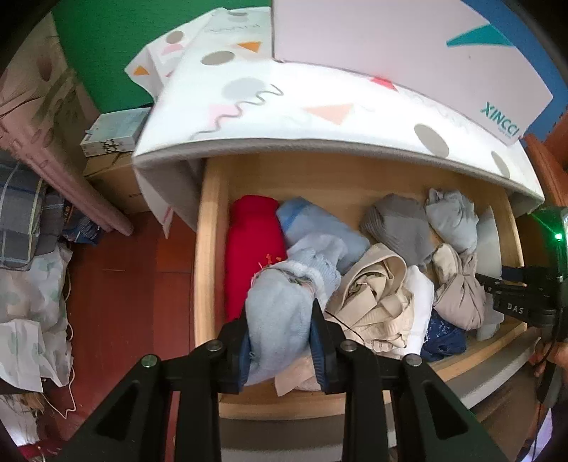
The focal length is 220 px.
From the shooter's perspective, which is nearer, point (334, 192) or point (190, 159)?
point (190, 159)

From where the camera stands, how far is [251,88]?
0.403 ft

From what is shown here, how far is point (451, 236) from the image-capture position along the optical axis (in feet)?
0.725

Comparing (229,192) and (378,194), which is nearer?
(229,192)

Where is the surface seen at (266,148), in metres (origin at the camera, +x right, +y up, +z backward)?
(-0.008, 0.053, -0.113)

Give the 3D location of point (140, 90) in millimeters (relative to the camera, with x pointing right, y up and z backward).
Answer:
(-342, 373, -346)

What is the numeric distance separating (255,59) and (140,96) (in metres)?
0.451

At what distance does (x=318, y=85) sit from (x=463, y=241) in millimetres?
254

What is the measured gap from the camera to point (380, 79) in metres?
0.134

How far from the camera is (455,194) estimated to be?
221 millimetres

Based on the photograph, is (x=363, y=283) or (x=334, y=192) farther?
(x=334, y=192)

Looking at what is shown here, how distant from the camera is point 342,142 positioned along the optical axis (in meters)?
0.111

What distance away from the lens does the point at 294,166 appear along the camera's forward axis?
268 mm

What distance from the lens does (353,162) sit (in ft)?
0.893

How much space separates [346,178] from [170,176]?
0.210m

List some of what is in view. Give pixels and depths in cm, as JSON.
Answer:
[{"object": "open light-wood drawer", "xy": [206, 249], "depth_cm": 16.1}, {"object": "red folded garment", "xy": [252, 249], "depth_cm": 18.7}]

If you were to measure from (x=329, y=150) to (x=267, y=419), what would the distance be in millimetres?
186

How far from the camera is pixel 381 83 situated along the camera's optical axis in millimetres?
133
